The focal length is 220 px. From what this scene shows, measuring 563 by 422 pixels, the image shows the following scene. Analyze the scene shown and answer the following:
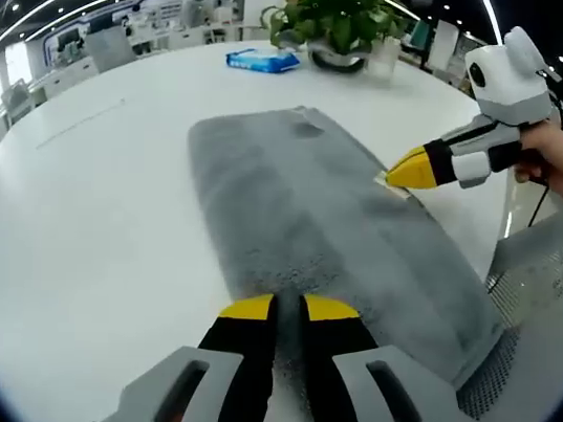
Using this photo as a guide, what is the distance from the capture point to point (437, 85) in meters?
0.80

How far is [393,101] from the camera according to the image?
1.347ft

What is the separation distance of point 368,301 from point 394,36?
67.4cm

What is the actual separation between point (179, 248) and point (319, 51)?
22.29 inches

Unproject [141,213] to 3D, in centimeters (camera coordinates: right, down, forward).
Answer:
(-12.2, 0.3, 16.6)

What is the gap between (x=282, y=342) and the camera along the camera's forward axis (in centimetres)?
10.8

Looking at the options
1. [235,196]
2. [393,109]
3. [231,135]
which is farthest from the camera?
[393,109]

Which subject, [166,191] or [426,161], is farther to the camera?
[166,191]

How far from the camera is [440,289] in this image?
0.422 feet

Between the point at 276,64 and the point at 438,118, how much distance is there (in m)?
0.41

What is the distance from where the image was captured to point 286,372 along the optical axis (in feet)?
0.33

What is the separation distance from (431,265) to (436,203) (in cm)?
9.9

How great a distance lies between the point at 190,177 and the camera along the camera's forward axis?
19.7 cm

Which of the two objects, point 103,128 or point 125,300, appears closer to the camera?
point 125,300

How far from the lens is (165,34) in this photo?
1.61 m

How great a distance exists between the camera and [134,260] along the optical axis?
13.8 centimetres

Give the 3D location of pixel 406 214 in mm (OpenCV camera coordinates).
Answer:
(109, 3, 173)

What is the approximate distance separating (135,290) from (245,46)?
3.115 feet

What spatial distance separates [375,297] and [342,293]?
0.077ft

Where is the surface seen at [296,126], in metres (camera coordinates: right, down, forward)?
(0.017, -0.101, 0.251)

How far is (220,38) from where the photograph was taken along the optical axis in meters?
2.99

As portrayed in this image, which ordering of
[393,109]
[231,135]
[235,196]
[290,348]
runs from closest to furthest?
1. [290,348]
2. [235,196]
3. [231,135]
4. [393,109]

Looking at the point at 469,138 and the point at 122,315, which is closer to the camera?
the point at 122,315
